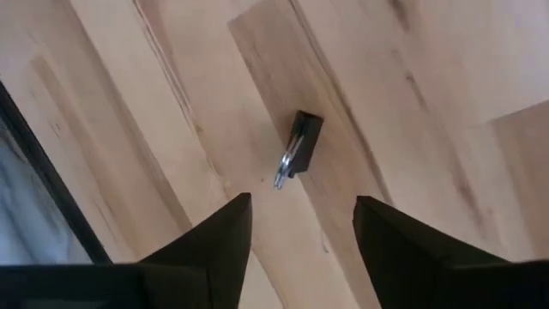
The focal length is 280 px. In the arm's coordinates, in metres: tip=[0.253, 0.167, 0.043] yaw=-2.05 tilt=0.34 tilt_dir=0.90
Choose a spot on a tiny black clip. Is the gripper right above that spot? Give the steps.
Tiny black clip: pixel (300, 142)
Spot straight below the gripper: (329, 164)
Error right in the picture ≈ -0.015 m
Error up in the picture ≈ 0.014 m
Picture right, in the arm's axes = (cos(yaw), sin(yaw)) = (cos(-2.05), sin(-2.05)) = (-0.461, -0.887)
Picture up, in the arm's axes = (-sin(yaw), cos(yaw)) = (0.887, -0.461)
Move = error right · picture right + error up · picture up = -0.015 · (-0.461, -0.887) + 0.014 · (0.887, -0.461) = (0.019, 0.007) m
New position = tip + move = (0.253, 0.167) + (0.019, 0.007) = (0.272, 0.174) m
Length of the move = √(0.019² + 0.007²) = 0.02025 m
Lined up (within 0.02 m)? 0.02025 ≥ 0.02, so no
